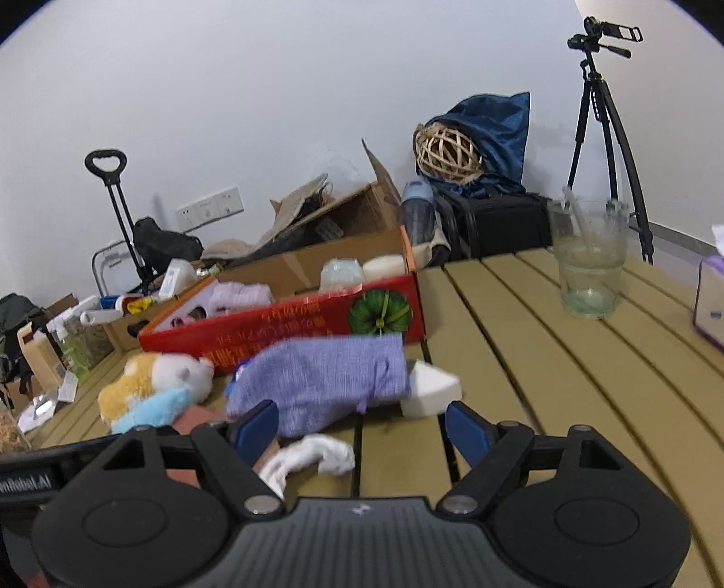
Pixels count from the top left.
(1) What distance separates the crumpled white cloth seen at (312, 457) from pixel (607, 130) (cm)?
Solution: approx. 102.2 cm
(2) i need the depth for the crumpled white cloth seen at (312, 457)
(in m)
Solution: approx. 0.196 m
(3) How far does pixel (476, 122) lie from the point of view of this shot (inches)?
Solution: approx. 28.9 in
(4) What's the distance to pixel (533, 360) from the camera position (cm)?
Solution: approx. 24.7 cm
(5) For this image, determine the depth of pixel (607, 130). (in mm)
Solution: approx. 617 mm
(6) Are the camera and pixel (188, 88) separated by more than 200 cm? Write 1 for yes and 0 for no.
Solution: 0
